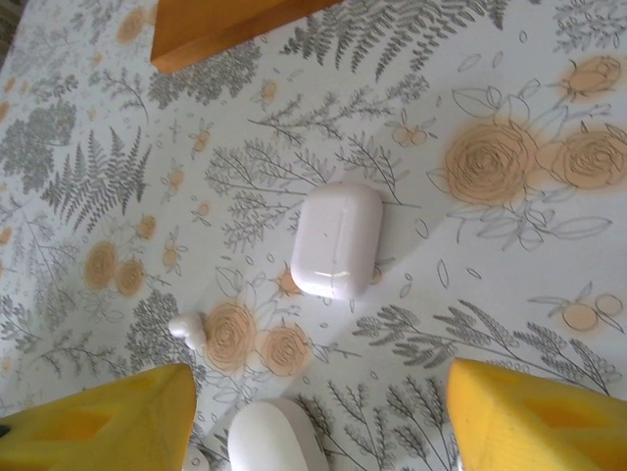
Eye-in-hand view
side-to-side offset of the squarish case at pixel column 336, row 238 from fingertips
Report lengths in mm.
right 9 mm
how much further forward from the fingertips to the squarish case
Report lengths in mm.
100 mm
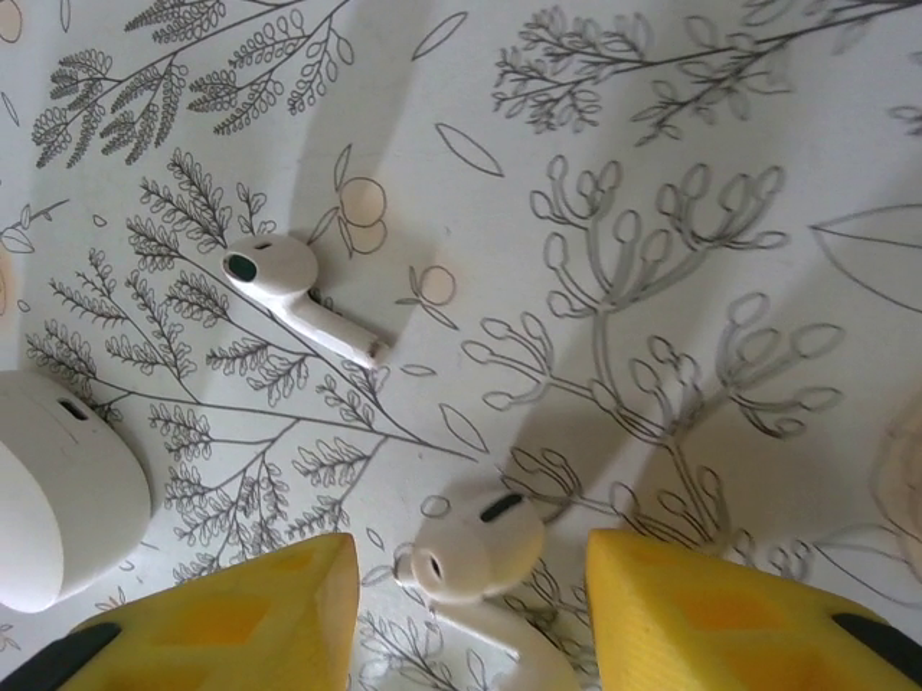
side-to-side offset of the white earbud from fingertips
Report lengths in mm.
left 30 mm
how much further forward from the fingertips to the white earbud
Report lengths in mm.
23 mm
